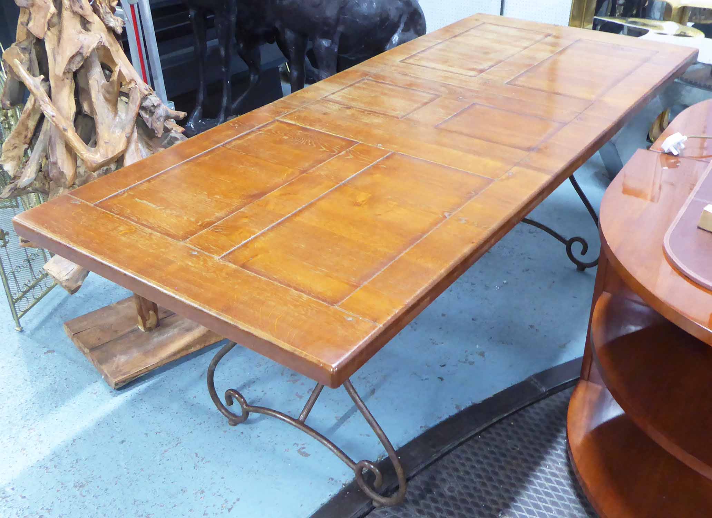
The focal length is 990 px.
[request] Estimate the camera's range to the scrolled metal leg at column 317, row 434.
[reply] 2.73 m
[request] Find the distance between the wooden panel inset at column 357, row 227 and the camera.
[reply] 2.31 m
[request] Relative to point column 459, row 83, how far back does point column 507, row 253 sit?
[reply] 0.62 m
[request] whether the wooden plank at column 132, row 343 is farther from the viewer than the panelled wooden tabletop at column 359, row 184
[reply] yes
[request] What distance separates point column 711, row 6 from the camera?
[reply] 3.88 m
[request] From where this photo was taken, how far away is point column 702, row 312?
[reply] 2.10 m
